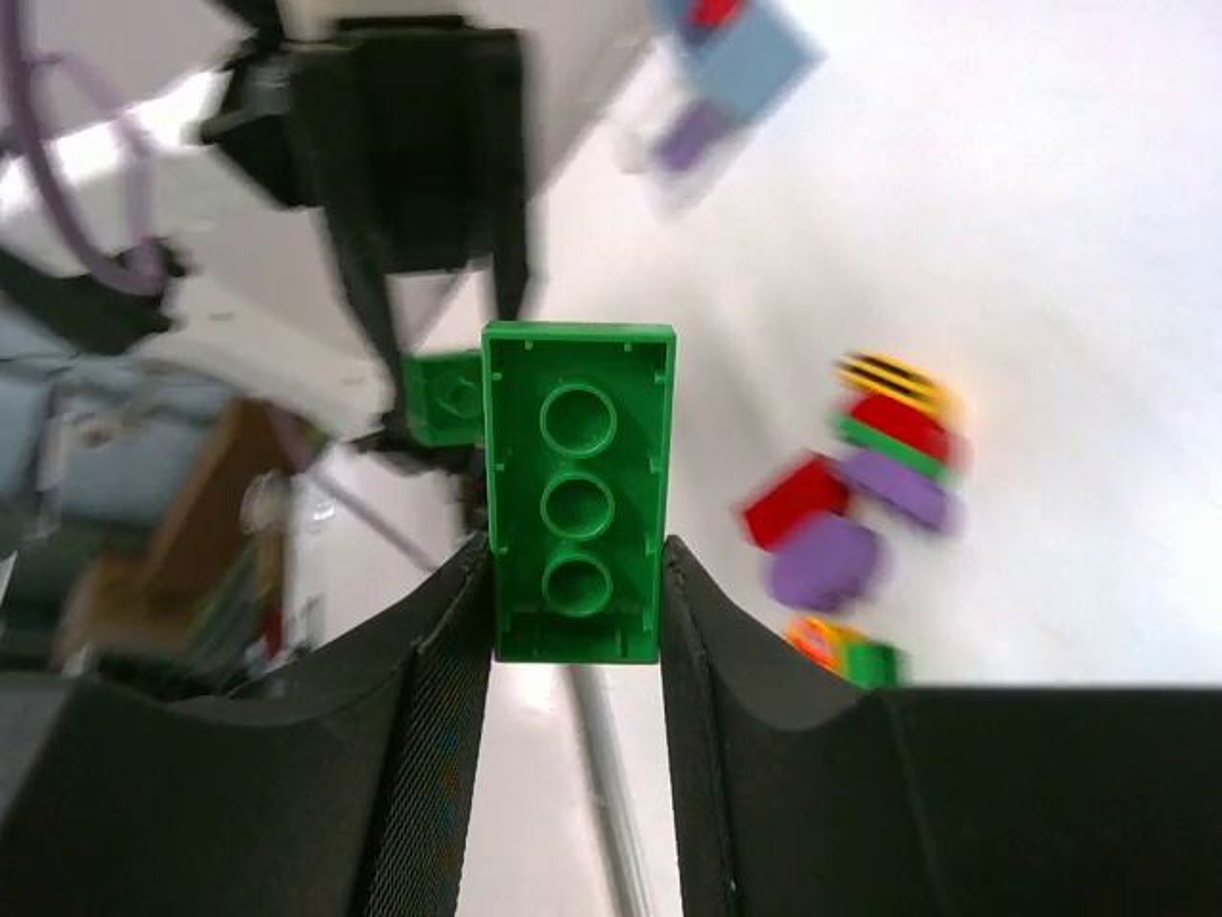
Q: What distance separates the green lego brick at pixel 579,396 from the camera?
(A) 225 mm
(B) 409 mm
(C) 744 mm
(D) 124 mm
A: D
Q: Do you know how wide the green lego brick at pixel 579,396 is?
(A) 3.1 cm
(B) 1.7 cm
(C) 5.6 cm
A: A
